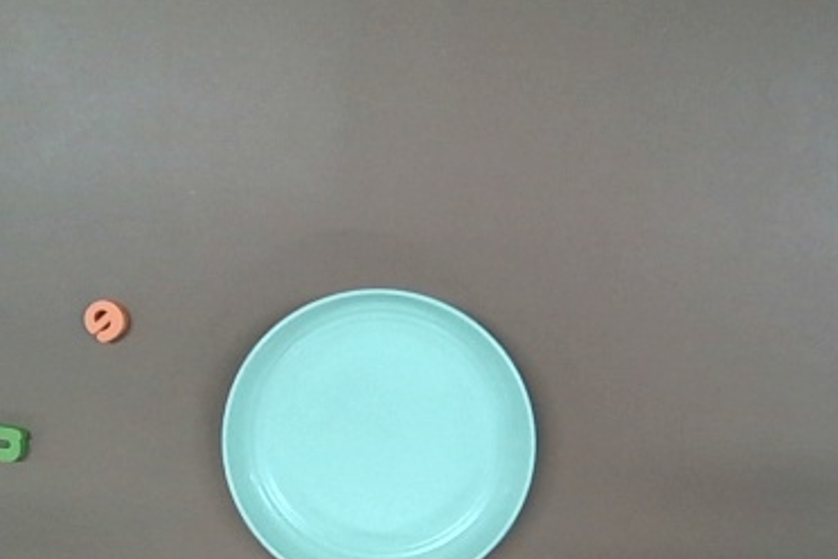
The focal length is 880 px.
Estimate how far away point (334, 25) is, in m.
0.544
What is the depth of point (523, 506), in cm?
57.7
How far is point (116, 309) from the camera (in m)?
0.567
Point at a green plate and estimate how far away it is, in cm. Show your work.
Position in the image: (379, 442)
Edge pixels: (221, 442), (537, 442)
Size in pixels = 537 - 221 = 316 px
Actual size ≈ 20.0 cm
Depth = focal length * actual size / size in pixels = 880 * 20.0 / 316 = 55.7 cm
